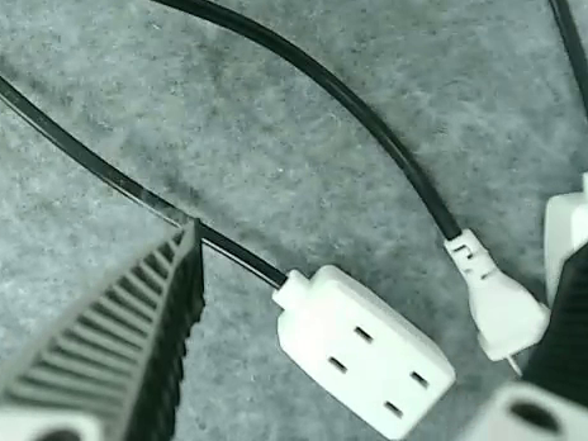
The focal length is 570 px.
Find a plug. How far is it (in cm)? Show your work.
Pixel: (342, 333)
Opposite edges: (281, 287), (431, 406)
Size in pixels = √((431 − 281)² + (406 − 287)²) = 191 px
Actual size ≈ 5.4 cm
Distance = focal length × actual size ÷ size in pixels = 570 × 5.4 ÷ 191 = 16.1 cm
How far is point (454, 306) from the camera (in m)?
0.18
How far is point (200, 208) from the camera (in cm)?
18.2
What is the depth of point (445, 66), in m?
0.17
